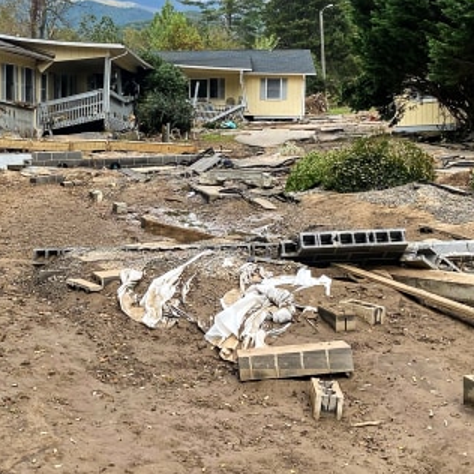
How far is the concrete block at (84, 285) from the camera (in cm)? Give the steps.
Edge pixels: (66, 280), (101, 290)
Actual span ≈ 32.9 cm
Apparent span = √((101 - 66)² + (290 - 280)²) = 36 px
Focal length ≈ 680 px
Depth = focal length · actual span / apparent span = 680 · 32.9 / 36 = 621.4 cm
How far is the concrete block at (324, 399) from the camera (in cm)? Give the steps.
Edge pixels: (319, 378), (319, 419)
Actual span ≈ 23.4 cm
Apparent span = 419 - 378 = 41 px
Depth = focal length · actual span / apparent span = 680 · 23.4 / 41 = 388.1 cm
